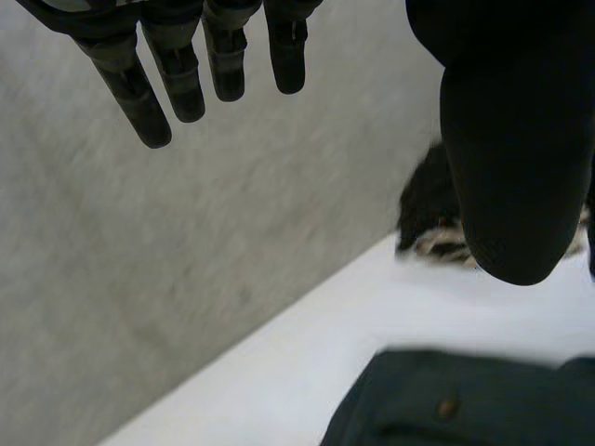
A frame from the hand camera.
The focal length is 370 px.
depth offset the spot at (357,179) relative to the spot at (99,89): 0.311 m
measured depth of the spot at (22,386): 0.501 m
the spot at (139,235) depth from viewpoint: 0.605 m
the spot at (249,367) or the spot at (387,222) farther away: The spot at (387,222)
Distance (the spot at (22,386), the spot at (249,367)): 0.313 m
camera-to-spot at (213,261) distance: 0.674 m
Euclidean distance the spot at (99,89) to the spot at (357,179): 0.574 m
